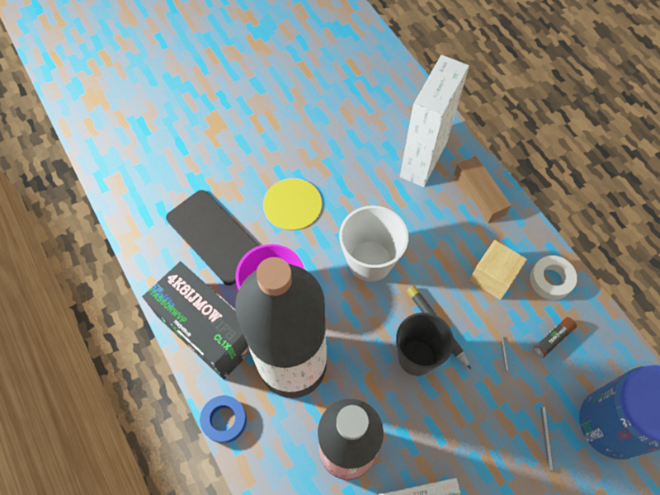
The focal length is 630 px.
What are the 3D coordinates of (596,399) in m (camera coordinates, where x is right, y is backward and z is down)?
(0.317, -0.755, 0.181)

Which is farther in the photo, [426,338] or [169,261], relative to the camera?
[169,261]

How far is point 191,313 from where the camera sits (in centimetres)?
78.0

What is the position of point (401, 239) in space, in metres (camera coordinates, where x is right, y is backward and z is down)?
(0.095, -0.842, -0.010)

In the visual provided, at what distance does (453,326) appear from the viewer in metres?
0.855

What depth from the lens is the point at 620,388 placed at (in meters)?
0.700

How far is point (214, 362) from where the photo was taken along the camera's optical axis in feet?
2.471

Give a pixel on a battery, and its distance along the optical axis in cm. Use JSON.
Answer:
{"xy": [554, 337], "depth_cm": 82.9}

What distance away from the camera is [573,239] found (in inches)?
76.10

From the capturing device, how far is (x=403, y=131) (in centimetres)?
99.0

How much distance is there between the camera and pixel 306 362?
0.680 metres

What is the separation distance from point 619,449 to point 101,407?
4.184 ft

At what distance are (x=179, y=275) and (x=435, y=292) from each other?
1.131 ft

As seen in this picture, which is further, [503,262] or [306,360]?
[503,262]

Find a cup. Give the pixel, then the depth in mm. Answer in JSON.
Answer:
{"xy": [373, 242], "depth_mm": 904}

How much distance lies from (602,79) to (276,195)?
169.5cm

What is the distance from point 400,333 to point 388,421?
116 mm

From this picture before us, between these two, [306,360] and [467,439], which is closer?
[306,360]

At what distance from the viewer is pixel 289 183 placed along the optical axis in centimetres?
94.5
